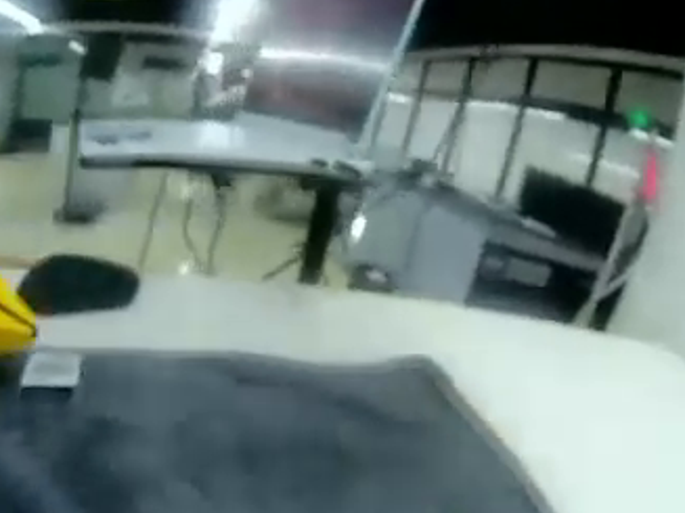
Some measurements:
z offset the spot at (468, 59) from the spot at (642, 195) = 234 cm
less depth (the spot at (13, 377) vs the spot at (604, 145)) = The spot at (13, 377)
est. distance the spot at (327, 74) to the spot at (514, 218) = 196 cm
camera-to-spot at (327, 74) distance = 47 cm
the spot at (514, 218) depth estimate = 221 cm
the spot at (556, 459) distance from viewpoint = 26 cm
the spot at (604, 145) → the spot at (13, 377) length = 384 cm
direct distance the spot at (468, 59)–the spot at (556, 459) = 494 cm
